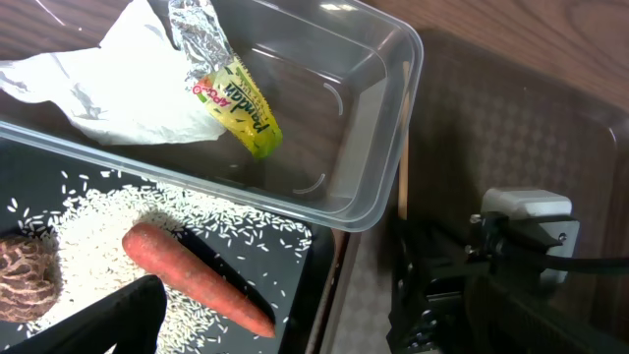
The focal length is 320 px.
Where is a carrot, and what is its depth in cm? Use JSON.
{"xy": [158, 254], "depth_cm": 22.0}
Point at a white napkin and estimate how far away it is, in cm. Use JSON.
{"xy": [114, 84], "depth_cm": 23.2}
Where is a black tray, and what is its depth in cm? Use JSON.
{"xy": [31, 166], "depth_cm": 22.9}
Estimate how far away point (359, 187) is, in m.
0.207
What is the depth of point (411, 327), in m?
0.198
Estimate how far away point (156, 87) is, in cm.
23.6
